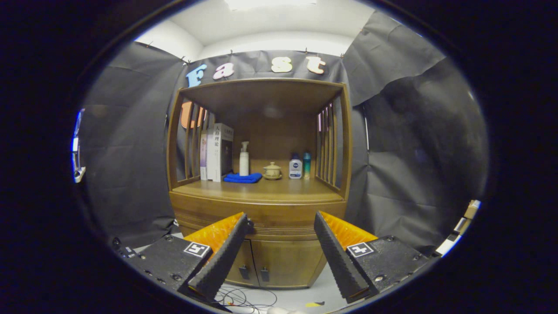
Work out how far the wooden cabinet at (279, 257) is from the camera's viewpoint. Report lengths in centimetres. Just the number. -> 34.8
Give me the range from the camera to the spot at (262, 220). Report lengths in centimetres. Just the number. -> 34.8
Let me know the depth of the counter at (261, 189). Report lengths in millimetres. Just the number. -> 464
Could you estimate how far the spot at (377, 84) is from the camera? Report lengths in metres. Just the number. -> 0.642
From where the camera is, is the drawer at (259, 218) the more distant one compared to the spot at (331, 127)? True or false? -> False
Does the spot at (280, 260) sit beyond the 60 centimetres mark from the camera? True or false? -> False
